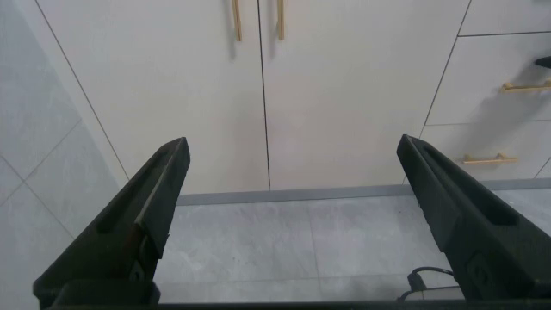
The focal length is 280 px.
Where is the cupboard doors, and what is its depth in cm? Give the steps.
Pixel: (345, 95)
Edge pixels: (265, 94), (433, 94)
Size in the image = 433 - 265 = 168 px
Real size ~ 41.0 cm
Distance = focal length * real size / size in the image = 280 * 41.0 / 168 = 68.3 cm
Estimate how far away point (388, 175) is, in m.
0.866
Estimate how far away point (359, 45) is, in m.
0.595
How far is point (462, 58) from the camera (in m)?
0.627
